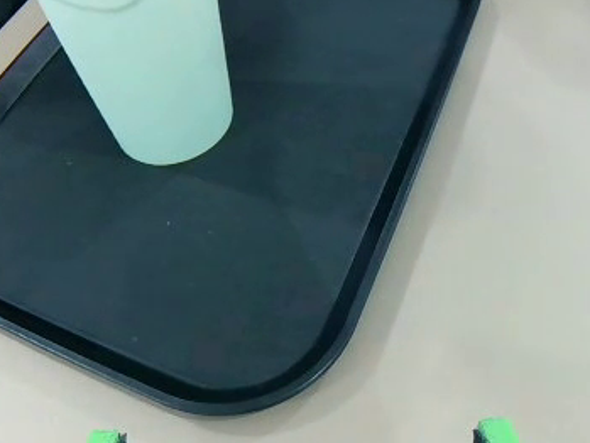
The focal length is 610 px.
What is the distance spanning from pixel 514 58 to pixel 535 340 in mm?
180

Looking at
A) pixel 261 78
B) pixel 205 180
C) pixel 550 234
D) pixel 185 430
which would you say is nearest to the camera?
pixel 185 430

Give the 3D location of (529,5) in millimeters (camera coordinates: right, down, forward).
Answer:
(156, -146, 373)

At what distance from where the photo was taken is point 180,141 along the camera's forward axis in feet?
1.002

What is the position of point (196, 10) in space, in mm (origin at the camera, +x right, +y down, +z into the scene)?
(-42, -91, 251)

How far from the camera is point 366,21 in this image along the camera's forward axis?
0.367 meters

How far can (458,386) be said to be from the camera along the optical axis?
0.241 meters

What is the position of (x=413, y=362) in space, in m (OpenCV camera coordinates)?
(0.050, 0.059, 0.249)

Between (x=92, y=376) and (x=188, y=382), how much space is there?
1.86 inches

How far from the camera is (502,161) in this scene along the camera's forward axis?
302 millimetres

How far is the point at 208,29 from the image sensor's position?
26.5 centimetres

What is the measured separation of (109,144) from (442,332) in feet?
0.668

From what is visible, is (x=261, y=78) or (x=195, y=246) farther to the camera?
(x=261, y=78)

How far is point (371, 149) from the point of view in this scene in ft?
1.017

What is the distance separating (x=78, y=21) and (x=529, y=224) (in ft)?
0.729

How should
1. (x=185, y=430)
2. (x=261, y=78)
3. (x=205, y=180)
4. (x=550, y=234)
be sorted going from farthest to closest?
(x=261, y=78), (x=205, y=180), (x=550, y=234), (x=185, y=430)

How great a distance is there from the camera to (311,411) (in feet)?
0.792

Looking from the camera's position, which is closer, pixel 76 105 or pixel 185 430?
pixel 185 430

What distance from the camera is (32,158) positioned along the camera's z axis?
33.1 centimetres

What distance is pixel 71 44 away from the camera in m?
0.248

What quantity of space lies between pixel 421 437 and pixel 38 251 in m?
0.206

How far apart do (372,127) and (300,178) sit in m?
0.050

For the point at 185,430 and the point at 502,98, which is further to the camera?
the point at 502,98
